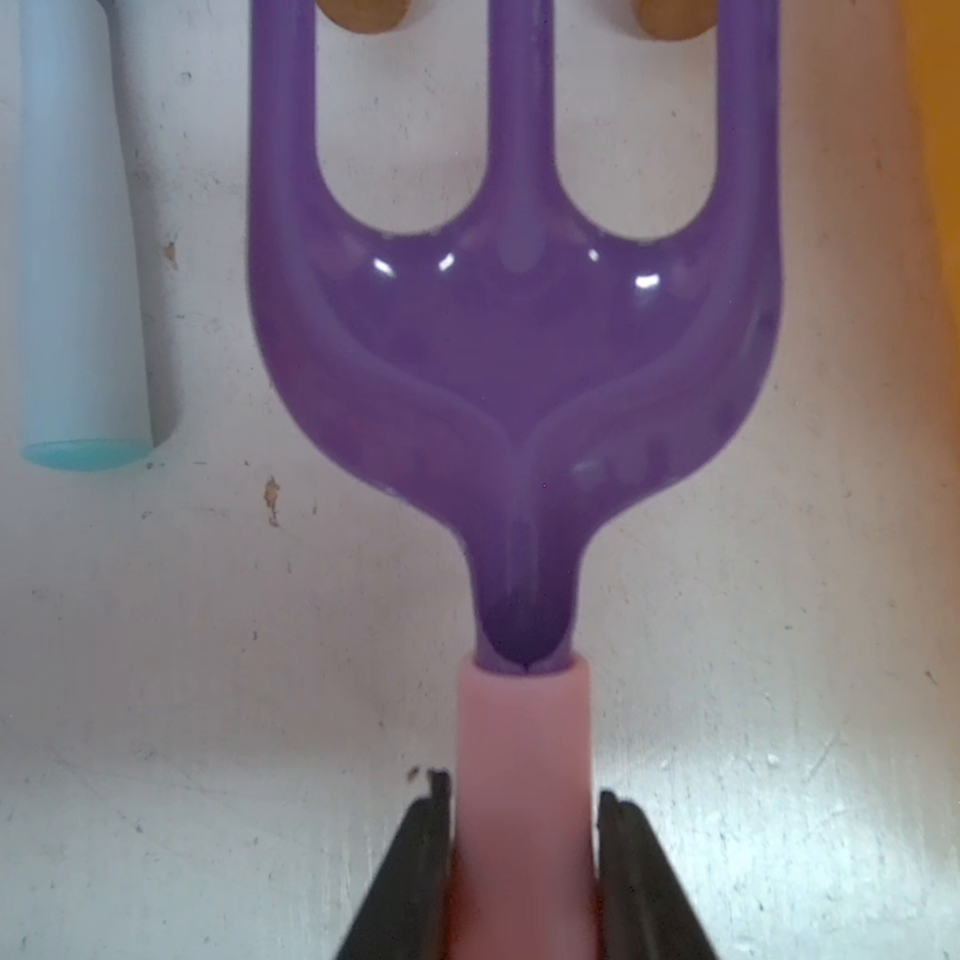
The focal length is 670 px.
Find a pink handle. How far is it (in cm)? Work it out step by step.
Location: (524, 948)
Opposite edges: (455, 864), (593, 864)
Apparent size = 593 - 455 = 138 px
True size ≈ 1.7 cm
Depth = focal length × true size / apparent size = 670 × 1.7 / 138 = 8.3 cm
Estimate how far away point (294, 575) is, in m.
0.159
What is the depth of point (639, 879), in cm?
7.6
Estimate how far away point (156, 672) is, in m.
0.160
